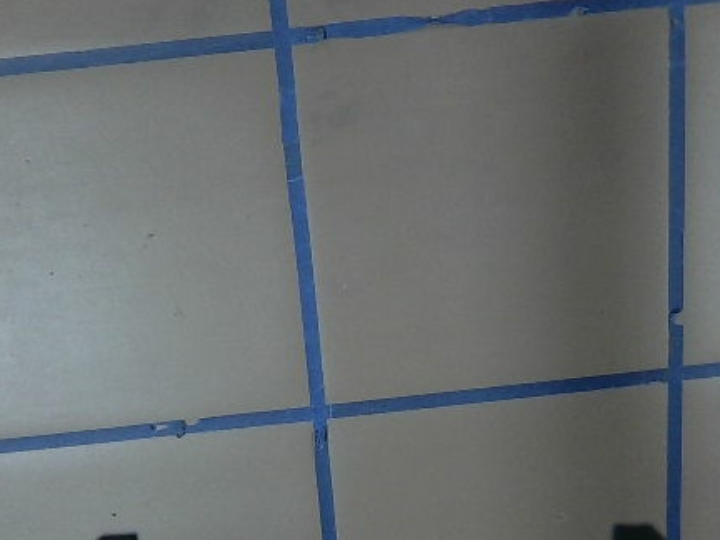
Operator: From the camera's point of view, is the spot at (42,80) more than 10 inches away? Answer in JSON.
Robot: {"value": true}
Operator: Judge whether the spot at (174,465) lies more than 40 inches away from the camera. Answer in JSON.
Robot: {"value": false}
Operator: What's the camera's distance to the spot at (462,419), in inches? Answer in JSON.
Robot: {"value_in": 20.5}
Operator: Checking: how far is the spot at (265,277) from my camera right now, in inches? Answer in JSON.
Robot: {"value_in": 19.2}
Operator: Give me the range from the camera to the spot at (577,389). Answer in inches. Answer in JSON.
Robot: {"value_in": 20.6}
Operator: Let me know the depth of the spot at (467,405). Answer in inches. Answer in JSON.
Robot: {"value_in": 20.5}
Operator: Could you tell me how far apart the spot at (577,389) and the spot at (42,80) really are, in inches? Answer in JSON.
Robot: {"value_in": 15.4}
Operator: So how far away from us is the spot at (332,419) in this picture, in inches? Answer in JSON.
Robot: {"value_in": 20.2}
